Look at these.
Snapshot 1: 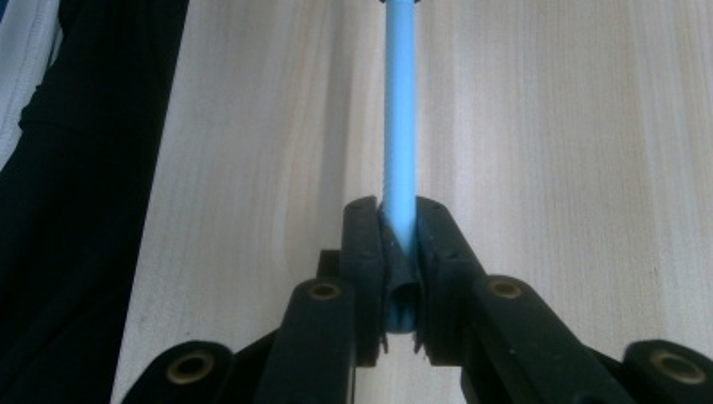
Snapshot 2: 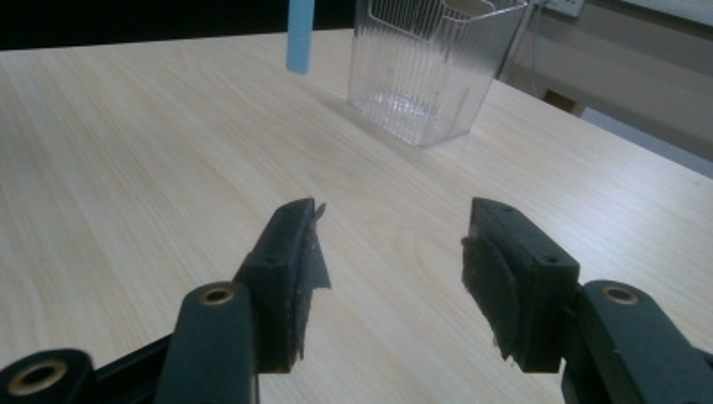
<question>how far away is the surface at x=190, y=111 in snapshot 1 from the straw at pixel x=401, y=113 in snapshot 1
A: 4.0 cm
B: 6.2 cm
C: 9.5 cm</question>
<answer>C</answer>
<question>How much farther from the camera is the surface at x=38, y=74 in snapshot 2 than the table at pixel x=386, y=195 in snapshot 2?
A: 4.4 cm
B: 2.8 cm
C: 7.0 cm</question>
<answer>A</answer>
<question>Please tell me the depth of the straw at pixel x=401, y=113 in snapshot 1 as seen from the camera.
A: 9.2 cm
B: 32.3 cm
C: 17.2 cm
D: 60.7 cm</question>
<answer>A</answer>
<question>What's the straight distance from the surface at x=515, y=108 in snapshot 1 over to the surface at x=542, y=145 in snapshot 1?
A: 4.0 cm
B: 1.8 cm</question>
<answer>B</answer>
